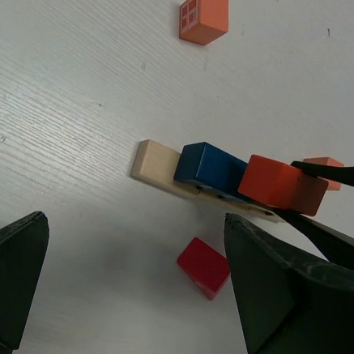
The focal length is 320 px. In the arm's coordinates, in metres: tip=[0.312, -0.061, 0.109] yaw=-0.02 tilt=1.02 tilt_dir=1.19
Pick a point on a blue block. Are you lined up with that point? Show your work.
Blue block: pixel (211, 169)
Where the gripper would land, going straight down: (72, 211)
Gap right in the picture: about 0.090 m
Gap up in the picture: about 0.032 m
Picture right, in the arm's axes = (cos(yaw), sin(yaw)) = (cos(-0.02), sin(-0.02)) = (1.000, -0.020)
Picture up, in the arm's axes = (-sin(yaw), cos(yaw)) = (0.020, 1.000)
Move = gap right * picture right + gap up * picture up = 0.090 * (1.000, -0.020) + 0.032 * (0.020, 1.000) = (0.091, 0.030) m
New position = tip + move = (0.312, -0.061) + (0.091, 0.030) = (0.403, -0.031) m
Distance to move = sqrt(0.091^2 + 0.030^2) = 0.096 m
Lined up (within 0.02 m)? 0.096 >= 0.02, so no
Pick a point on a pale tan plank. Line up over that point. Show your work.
Pale tan plank: pixel (156, 159)
Where the gripper would land, going straight down: (72, 211)
Gap right in the picture: about 0.061 m
Gap up in the picture: about 0.041 m
Picture right, in the arm's axes = (cos(yaw), sin(yaw)) = (cos(-0.02), sin(-0.02)) = (1.000, -0.020)
Picture up, in the arm's axes = (-sin(yaw), cos(yaw)) = (0.020, 1.000)
Move = gap right * picture right + gap up * picture up = 0.061 * (1.000, -0.020) + 0.041 * (0.020, 1.000) = (0.062, 0.040) m
New position = tip + move = (0.312, -0.061) + (0.062, 0.040) = (0.374, -0.021) m
Distance to move = sqrt(0.062^2 + 0.040^2) = 0.074 m
Lined up already (within 0.02 m)? 0.074 >= 0.02, so no
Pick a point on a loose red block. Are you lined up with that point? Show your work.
Loose red block: pixel (202, 266)
Where the gripper would land, going straight down: (72, 211)
Gap right in the picture: about 0.109 m
Gap up in the picture: about -0.049 m
Picture right, in the arm's axes = (cos(yaw), sin(yaw)) = (cos(-0.02), sin(-0.02)) = (1.000, -0.020)
Picture up, in the arm's axes = (-sin(yaw), cos(yaw)) = (0.020, 1.000)
Move = gap right * picture right + gap up * picture up = 0.109 * (1.000, -0.020) + (-0.049) * (0.020, 1.000) = (0.108, -0.051) m
New position = tip + move = (0.312, -0.061) + (0.108, -0.051) = (0.420, -0.112) m
Distance to move = sqrt(0.108^2 + (-0.051)^2) = 0.119 m
Lined up (within 0.02 m)? 0.119 >= 0.02, so no
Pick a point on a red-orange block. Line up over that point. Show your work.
Red-orange block: pixel (282, 185)
Where the gripper would land, going straight down: (72, 211)
Gap right in the picture: about 0.114 m
Gap up in the picture: about 0.018 m
Picture right, in the arm's axes = (cos(yaw), sin(yaw)) = (cos(-0.02), sin(-0.02)) = (1.000, -0.020)
Picture up, in the arm's axes = (-sin(yaw), cos(yaw)) = (0.020, 1.000)
Move = gap right * picture right + gap up * picture up = 0.114 * (1.000, -0.020) + 0.018 * (0.020, 1.000) = (0.114, 0.016) m
New position = tip + move = (0.312, -0.061) + (0.114, 0.016) = (0.426, -0.045) m
Distance to move = sqrt(0.114^2 + 0.016^2) = 0.115 m
Lined up already (within 0.02 m)? 0.115 >= 0.02, so no
